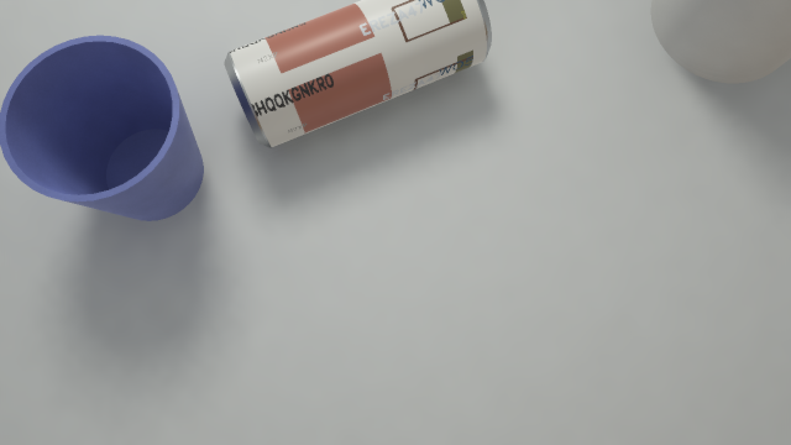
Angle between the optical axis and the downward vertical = 15 deg
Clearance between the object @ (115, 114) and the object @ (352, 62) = 2.5 centimetres
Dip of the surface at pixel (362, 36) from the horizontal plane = 9 deg
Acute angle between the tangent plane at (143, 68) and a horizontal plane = 81 deg
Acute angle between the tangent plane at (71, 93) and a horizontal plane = 81 deg
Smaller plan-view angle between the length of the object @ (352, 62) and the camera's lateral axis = 24 deg
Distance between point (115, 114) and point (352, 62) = 13.0 centimetres
